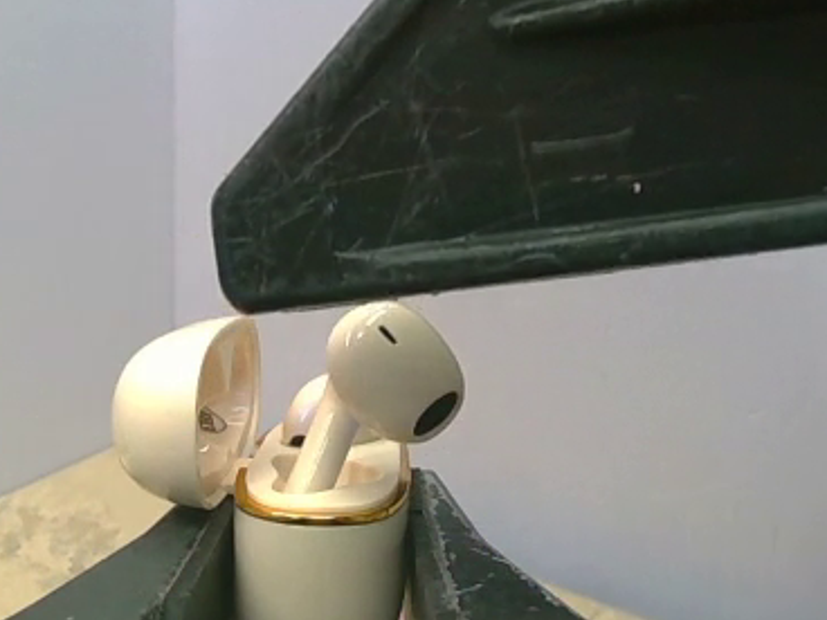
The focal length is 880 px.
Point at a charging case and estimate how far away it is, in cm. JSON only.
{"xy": [320, 553], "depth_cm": 10.8}
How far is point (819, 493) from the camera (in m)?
0.646
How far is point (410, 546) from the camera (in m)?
0.120
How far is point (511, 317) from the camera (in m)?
0.737
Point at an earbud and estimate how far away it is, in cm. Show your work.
Position in the image: (394, 374)
Opposite edges: (322, 392), (443, 427)
Span in the image = √((443 - 322)² + (427 - 392)²) = 126 px
Actual span ≈ 1.6 cm
Distance = focal length × actual span / span in the image = 880 × 1.6 / 126 = 11.2 cm
